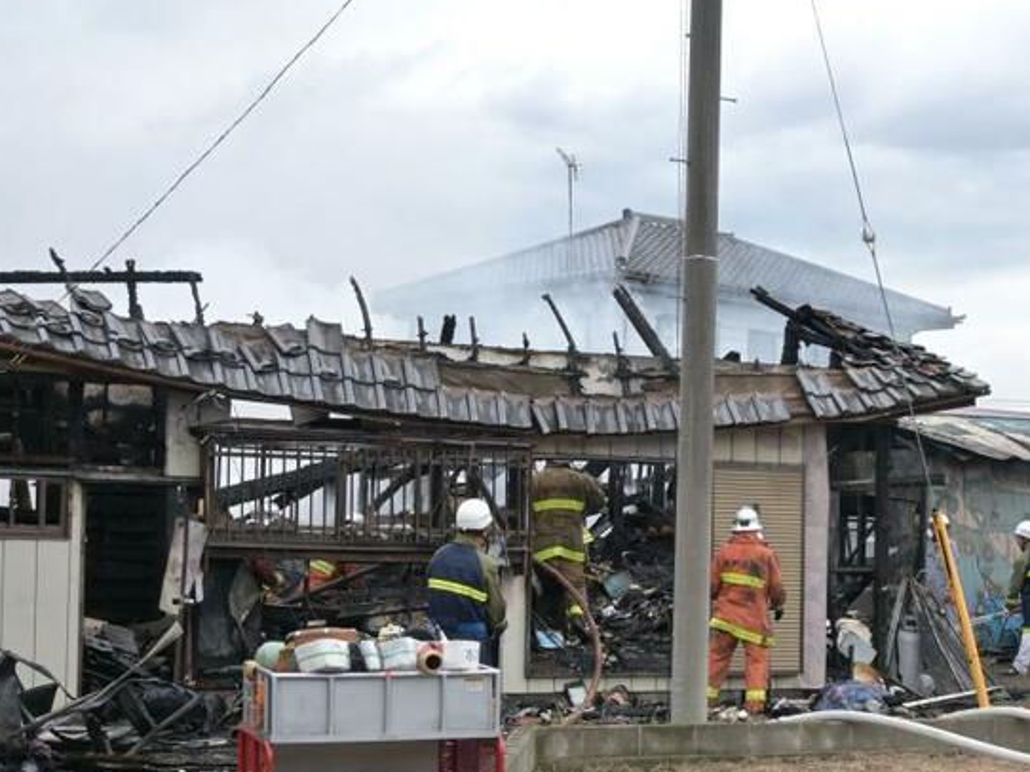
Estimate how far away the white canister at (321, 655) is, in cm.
760.9
